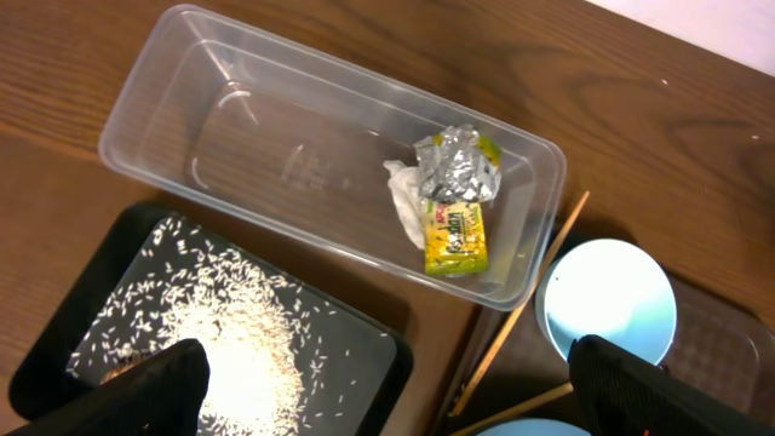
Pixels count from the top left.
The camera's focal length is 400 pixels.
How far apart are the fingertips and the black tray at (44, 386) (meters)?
Around 0.375 m

